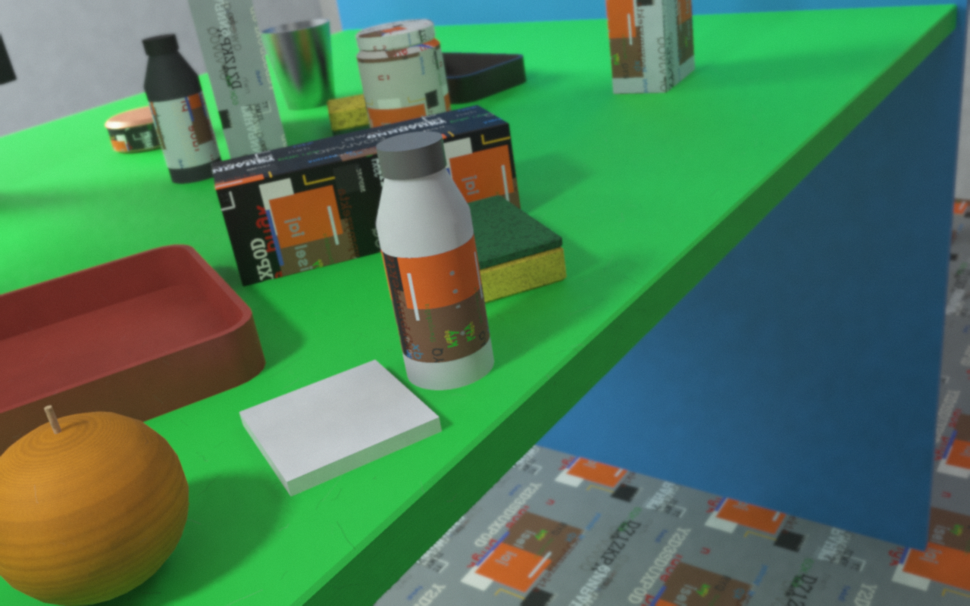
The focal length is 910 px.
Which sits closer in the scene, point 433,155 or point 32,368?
point 433,155

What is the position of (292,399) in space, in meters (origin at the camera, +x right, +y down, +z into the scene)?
(-0.092, 0.046, 0.435)

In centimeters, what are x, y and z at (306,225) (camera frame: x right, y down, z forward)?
(-11.6, -5.0, 59.2)

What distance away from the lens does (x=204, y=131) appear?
0.842m

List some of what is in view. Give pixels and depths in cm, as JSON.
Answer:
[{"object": "cup", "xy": [301, 62], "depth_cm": 104.4}, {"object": "jar", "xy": [402, 71], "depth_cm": 82.8}]

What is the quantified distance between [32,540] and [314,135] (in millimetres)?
697

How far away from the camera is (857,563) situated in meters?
1.427

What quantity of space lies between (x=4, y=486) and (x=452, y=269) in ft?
0.647

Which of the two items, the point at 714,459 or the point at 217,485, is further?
the point at 714,459

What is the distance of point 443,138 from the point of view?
59.9cm

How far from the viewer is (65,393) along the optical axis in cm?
42.8

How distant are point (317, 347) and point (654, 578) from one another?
1.110 metres

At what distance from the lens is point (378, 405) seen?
0.418 metres

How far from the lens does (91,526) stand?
0.302 meters

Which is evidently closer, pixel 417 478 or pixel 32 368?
pixel 417 478

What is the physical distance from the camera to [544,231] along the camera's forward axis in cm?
53.2

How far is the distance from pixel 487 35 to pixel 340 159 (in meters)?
0.856

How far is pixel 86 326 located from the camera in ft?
1.852
